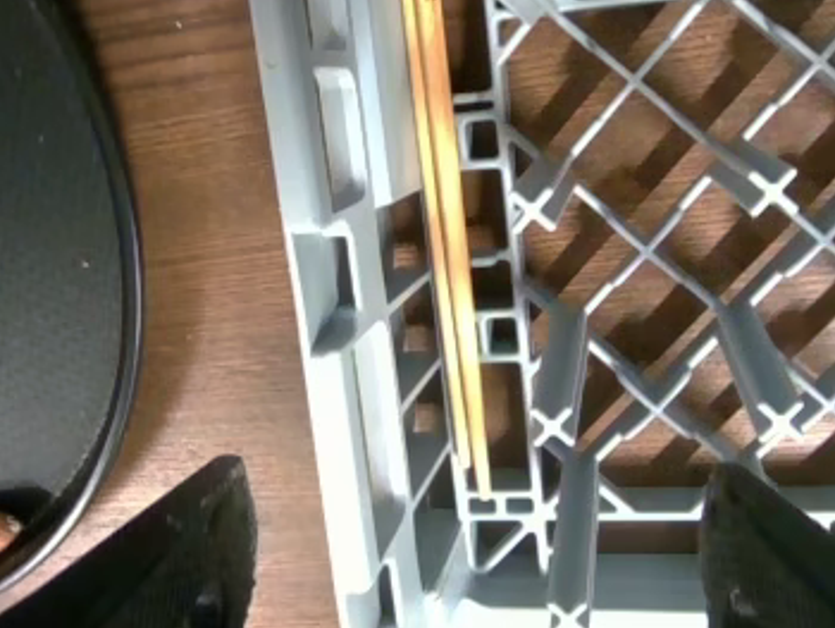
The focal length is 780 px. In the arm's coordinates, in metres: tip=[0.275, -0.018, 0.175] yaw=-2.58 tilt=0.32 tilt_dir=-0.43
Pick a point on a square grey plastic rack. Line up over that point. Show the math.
Square grey plastic rack: pixel (475, 571)
Where the gripper would land: (562, 232)
Gap right in the picture ~ -0.028 m
Gap up in the picture ~ -0.127 m
Picture right, in the arm's axes = (cos(yaw), sin(yaw)) = (cos(-2.58), sin(-2.58)) = (-0.846, -0.533)
Picture up, in the arm's axes = (-sin(yaw), cos(yaw)) = (0.533, -0.846)
Move = gap right * picture right + gap up * picture up = -0.028 * (-0.846, -0.533) + (-0.127) * (0.533, -0.846) = (-0.044, 0.122) m
New position = tip + move = (0.275, -0.018) + (-0.044, 0.122) = (0.231, 0.104) m
Distance to move = sqrt((-0.044)**2 + 0.122**2) = 0.130 m
Lined up to begin with (within 0.02 m)? 0.130 >= 0.02, so no
